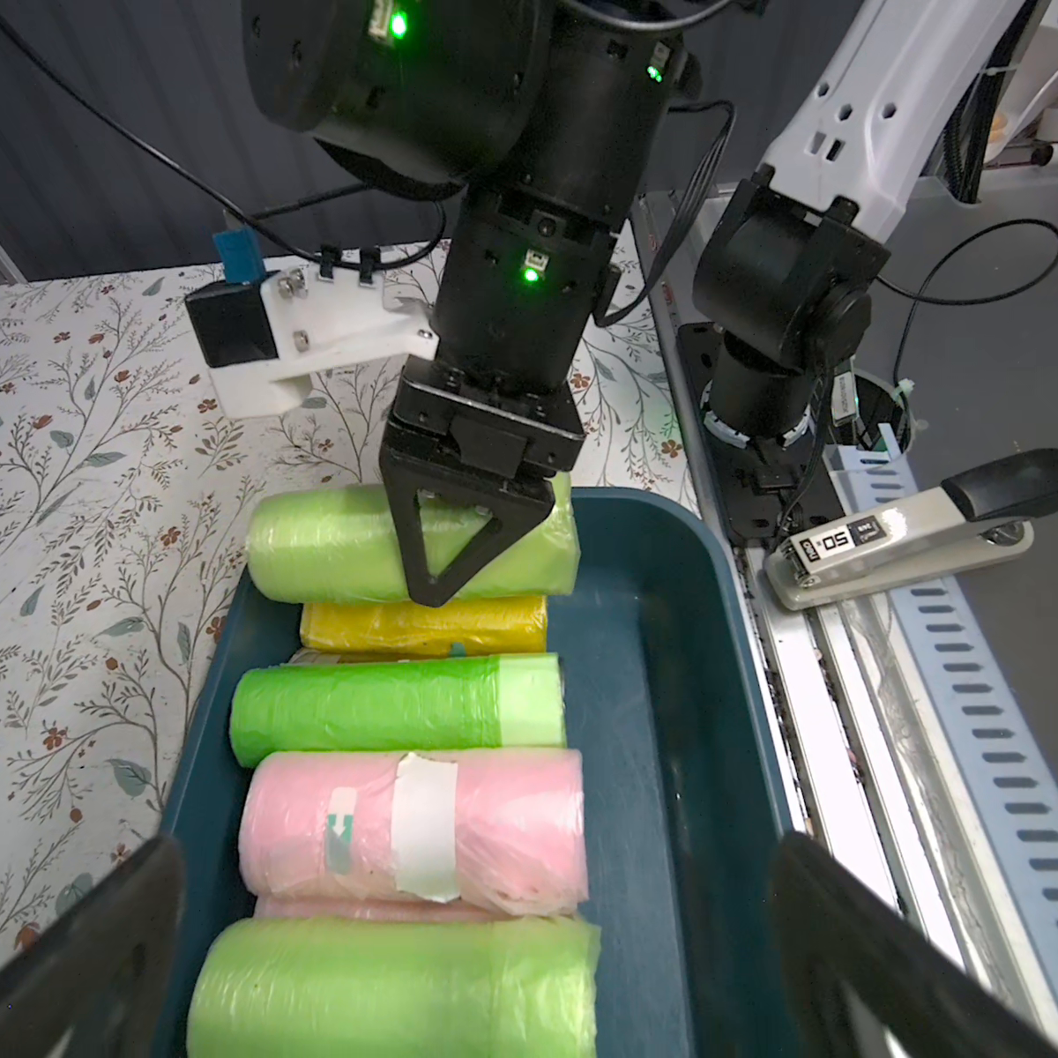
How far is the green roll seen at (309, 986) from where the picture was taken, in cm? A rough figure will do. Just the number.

20

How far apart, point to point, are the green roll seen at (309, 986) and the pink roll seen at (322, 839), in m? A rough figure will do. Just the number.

0.04

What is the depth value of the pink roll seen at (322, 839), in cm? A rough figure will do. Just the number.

22

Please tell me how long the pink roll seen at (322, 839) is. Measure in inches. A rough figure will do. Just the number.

5

